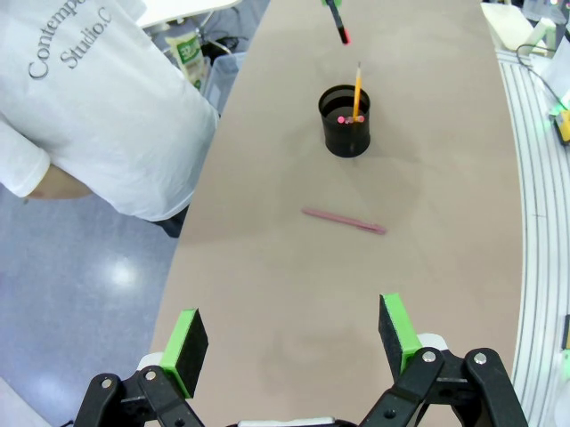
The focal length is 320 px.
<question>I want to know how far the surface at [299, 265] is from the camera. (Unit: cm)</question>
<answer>51.3</answer>
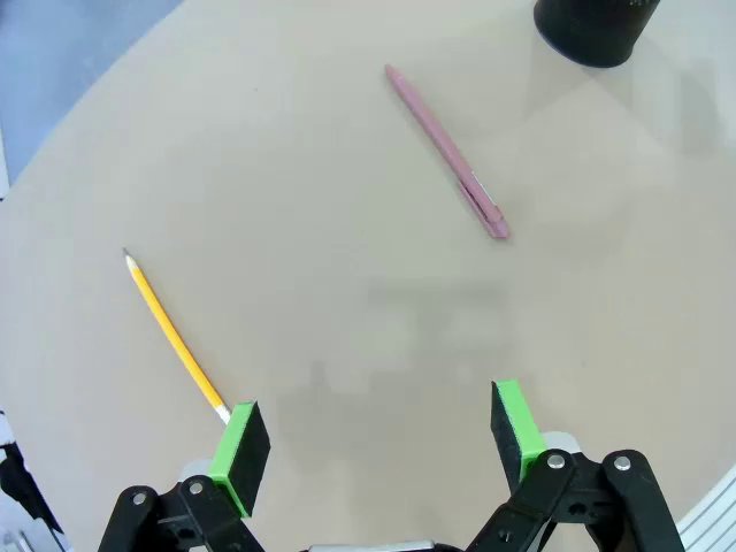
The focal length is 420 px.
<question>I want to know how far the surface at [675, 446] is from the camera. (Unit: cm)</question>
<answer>21.0</answer>
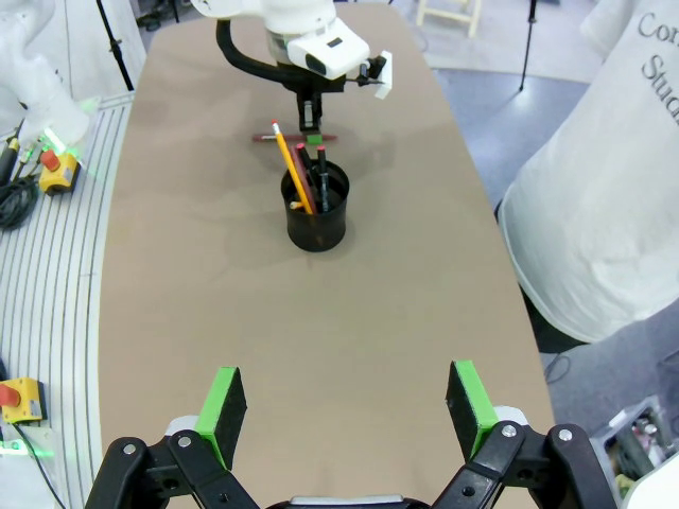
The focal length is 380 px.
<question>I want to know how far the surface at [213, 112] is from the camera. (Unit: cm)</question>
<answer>63.2</answer>
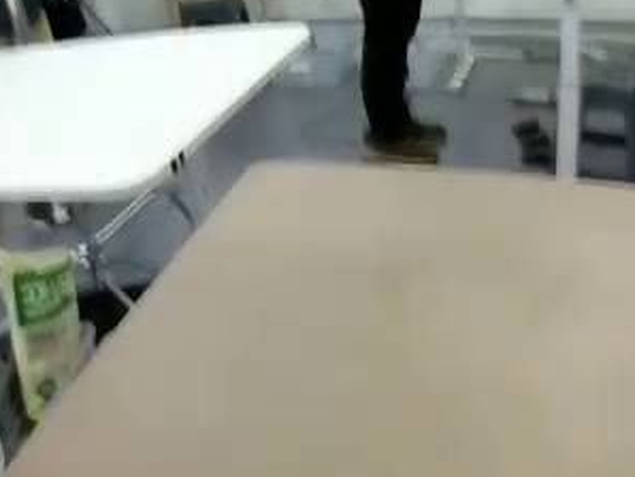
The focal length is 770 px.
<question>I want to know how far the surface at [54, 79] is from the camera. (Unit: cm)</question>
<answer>124.4</answer>
